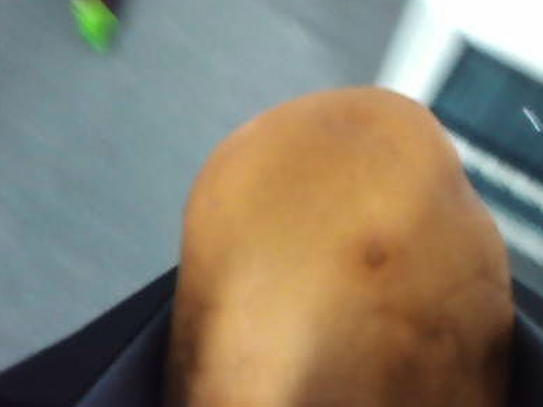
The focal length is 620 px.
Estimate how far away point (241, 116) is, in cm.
48.4
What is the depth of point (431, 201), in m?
0.092
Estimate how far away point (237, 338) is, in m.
0.081
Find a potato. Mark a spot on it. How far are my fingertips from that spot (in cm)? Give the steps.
Where the fingertips would meet: at (344, 276), depth: about 13.4 cm
Potato: at (341, 290), depth: about 8.1 cm
Ahead = object depth - fingertip depth = 8.1 - 13.4 = -5.3 cm
Right of the fingertips: about 0.0 cm
Down from the fingertips: about -0.8 cm
Straight-line distance = sqrt(ahead^2 + right^2 + down^2) = sqrt((-5.3)^2 + 0.0^2 + (-0.8)^2) = 5.4 cm
